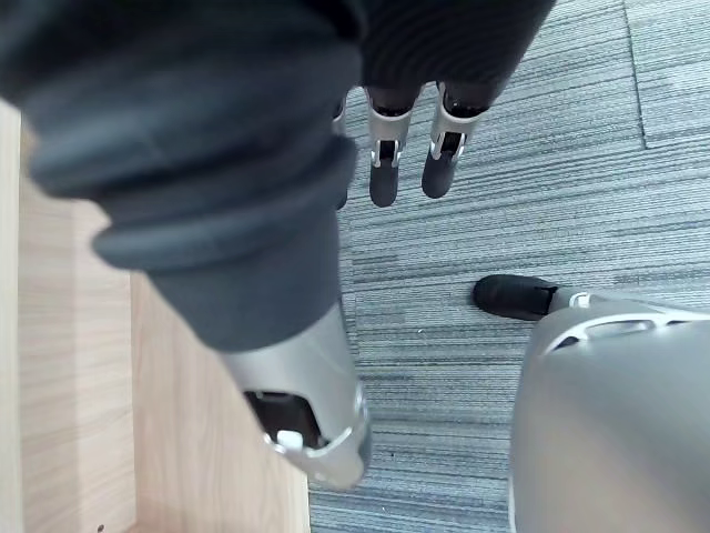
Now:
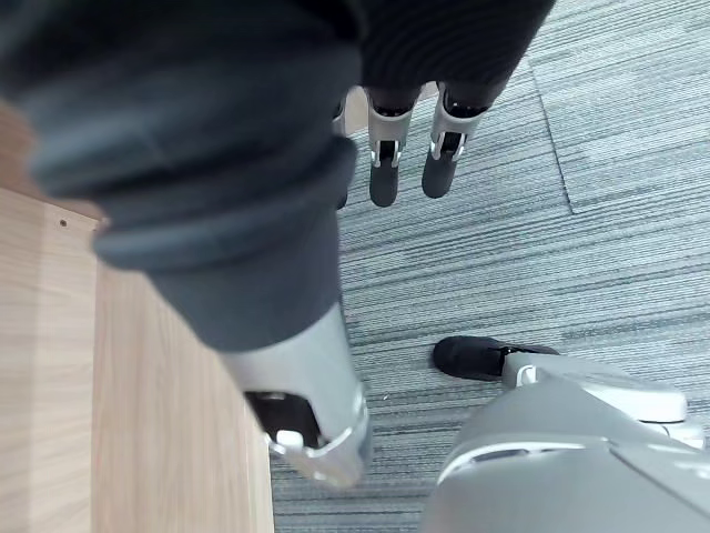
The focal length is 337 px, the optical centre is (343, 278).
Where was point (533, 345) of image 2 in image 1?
[581, 287]
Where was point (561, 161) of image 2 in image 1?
[641, 87]
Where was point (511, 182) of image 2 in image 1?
[582, 109]
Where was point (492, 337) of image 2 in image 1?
[538, 276]
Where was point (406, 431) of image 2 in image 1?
[439, 363]
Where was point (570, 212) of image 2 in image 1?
[643, 146]
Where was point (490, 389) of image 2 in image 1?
[530, 328]
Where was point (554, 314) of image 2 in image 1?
[609, 257]
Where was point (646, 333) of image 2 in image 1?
[704, 281]
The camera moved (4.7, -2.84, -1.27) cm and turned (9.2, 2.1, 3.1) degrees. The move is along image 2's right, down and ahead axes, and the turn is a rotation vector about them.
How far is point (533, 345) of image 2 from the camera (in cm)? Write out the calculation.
Same point in image 1: (581, 287)
Lens distortion: small
Without the rotation = (581, 287) rotated by (-9.2, -2.1, -3.1) degrees = (568, 328)
Parallax in x = 568 − 533 = 35 px
Pixels from centre = 568 − 343 = 225 px
Depth = (focal length × move right − pixels from centre × move ahead) ÷ parallax = (337 × 4.7 − 225 × (-1.27)) ÷ 35 = (1583.9 − (-285.75)) ÷ 35 = 1869.65 ÷ 35 = 53.4 cm
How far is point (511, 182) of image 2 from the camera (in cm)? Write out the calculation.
Same point in image 1: (582, 109)
Lens distortion: small
Without the rotation = (582, 109) rotated by (-9.2, -2.1, -3.1) degrees = (542, 164)
Parallax in x = 542 − 511 = 31 px
Pixels from centre = 542 − 343 = 199 px
Depth = (focal length × move right − pixels from centre × move ahead) ÷ parallax = (337 × 4.7 − 199 × (-1.27)) ÷ 31 = (1583.9 − (-252.73)) ÷ 31 = 1836.63 ÷ 31 = 59.2 cm
